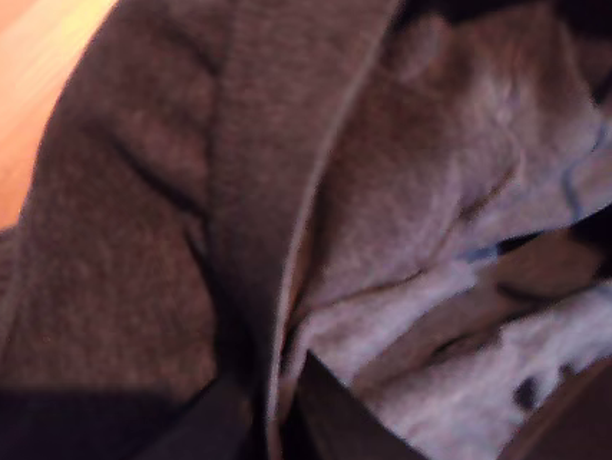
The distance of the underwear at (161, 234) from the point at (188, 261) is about 0.008m.
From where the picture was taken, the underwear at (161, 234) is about 0.129m away.
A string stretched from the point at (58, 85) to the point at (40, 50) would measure 0.017m.
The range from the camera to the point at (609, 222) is 0.238m.
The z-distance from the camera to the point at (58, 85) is 0.266m.
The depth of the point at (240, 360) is 0.124m.
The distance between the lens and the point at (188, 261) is 0.127m.
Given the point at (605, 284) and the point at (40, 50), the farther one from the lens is the point at (40, 50).
